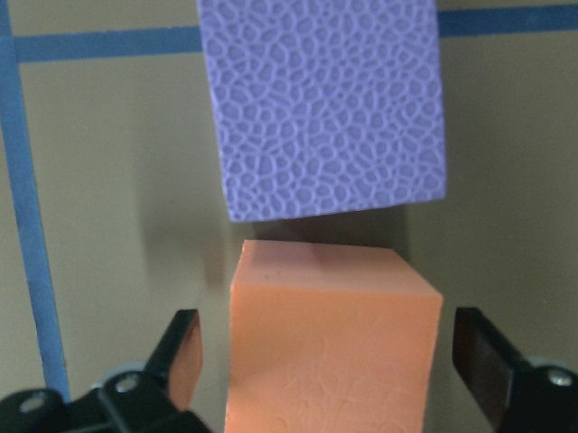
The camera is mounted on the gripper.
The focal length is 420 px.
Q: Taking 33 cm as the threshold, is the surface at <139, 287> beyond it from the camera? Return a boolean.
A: false
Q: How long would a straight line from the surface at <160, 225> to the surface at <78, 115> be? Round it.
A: 5 cm
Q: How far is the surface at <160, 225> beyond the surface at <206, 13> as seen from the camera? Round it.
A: 7 cm
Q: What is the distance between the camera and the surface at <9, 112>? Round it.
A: 17 cm
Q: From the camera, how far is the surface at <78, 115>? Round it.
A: 17 cm
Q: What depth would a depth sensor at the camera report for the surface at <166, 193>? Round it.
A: 17 cm
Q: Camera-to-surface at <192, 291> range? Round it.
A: 18 cm
